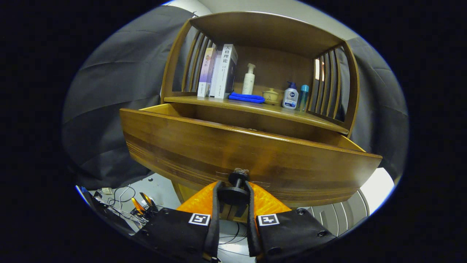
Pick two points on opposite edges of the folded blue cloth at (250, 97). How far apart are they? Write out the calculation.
Real size: about 13.7 cm
Endpoints: (228, 95), (265, 100)
Apparent size = sqrt((265 - 228)^2 + (100 - 95)^2) = 37 px
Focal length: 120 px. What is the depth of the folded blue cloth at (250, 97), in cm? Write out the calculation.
Distance from the camera = focal length * real size / apparent size = 120 * 13.7 / 37 = 44.4 cm
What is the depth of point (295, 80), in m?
0.492
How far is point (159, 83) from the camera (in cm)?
69.1
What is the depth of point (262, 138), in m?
0.133
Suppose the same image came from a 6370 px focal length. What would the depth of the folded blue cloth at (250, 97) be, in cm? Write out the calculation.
Distance from the camera = focal length * real size / apparent size = 6370 * 13.7 / 37 = 2358.6 cm
